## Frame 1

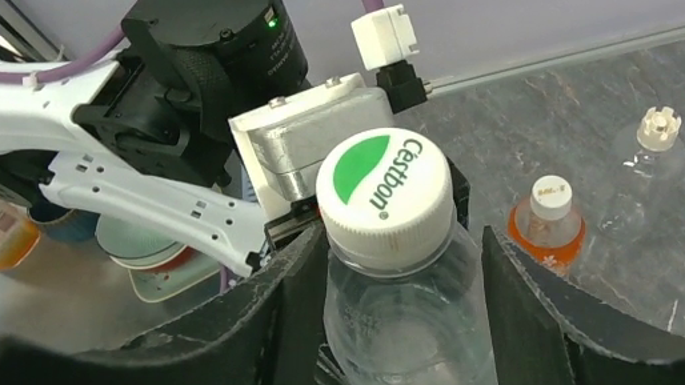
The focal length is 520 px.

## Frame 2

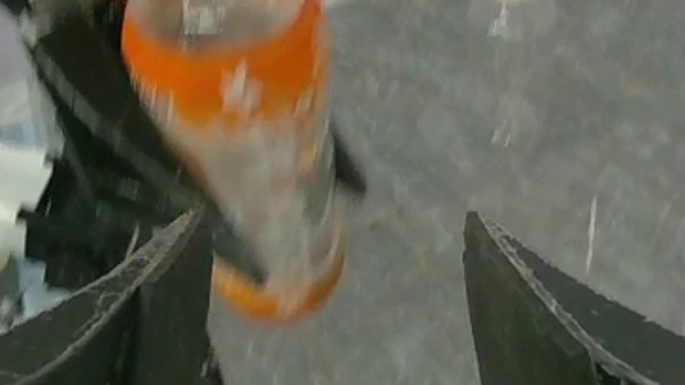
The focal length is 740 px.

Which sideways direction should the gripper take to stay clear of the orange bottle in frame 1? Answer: left
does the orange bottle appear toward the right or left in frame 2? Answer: left
